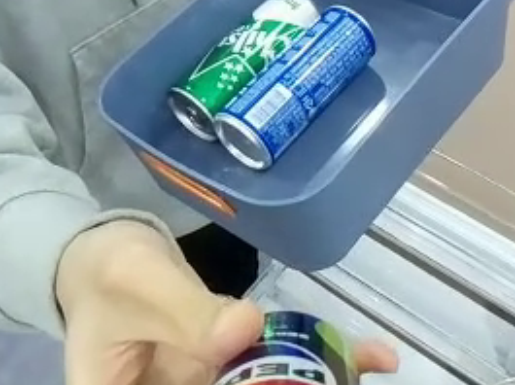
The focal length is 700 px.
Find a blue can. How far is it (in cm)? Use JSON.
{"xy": [276, 107], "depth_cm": 45.9}
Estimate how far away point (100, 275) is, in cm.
27.2
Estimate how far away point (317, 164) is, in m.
0.485
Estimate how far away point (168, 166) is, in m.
0.427
